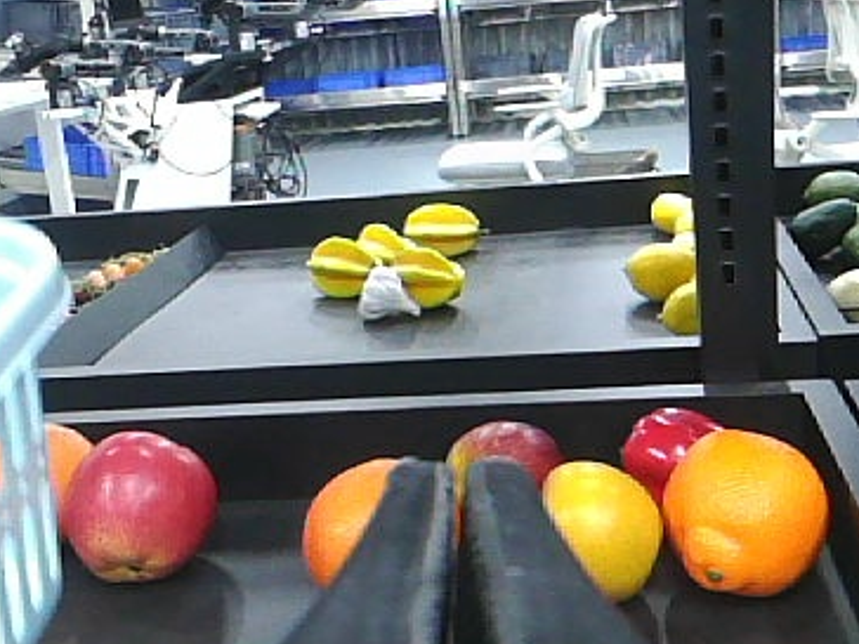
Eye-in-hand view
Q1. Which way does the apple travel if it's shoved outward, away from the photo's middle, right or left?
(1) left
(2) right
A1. 1

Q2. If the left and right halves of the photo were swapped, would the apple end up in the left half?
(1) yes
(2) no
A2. 2

